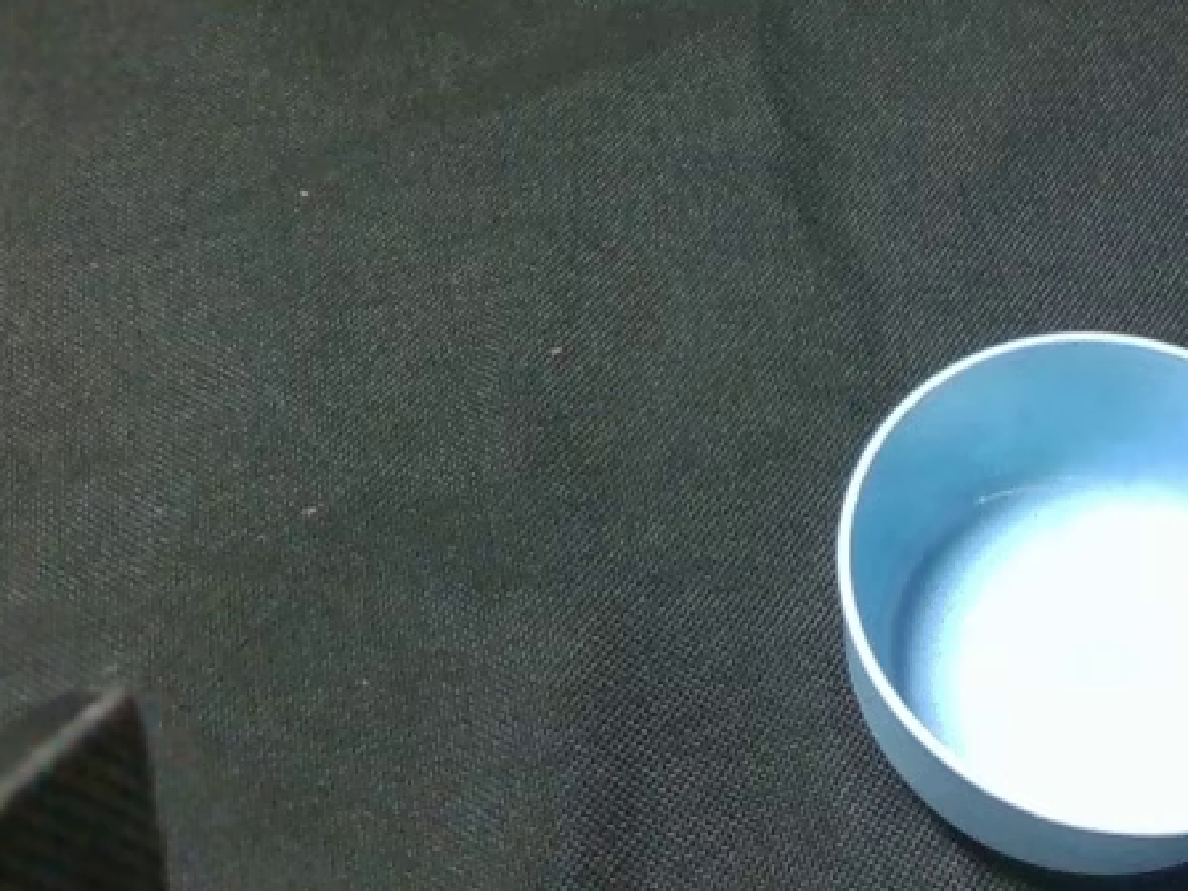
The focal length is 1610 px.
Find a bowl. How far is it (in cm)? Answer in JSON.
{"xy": [1115, 574], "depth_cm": 38.3}
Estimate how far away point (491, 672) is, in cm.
37.6
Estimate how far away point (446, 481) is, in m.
0.403
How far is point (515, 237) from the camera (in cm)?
44.4
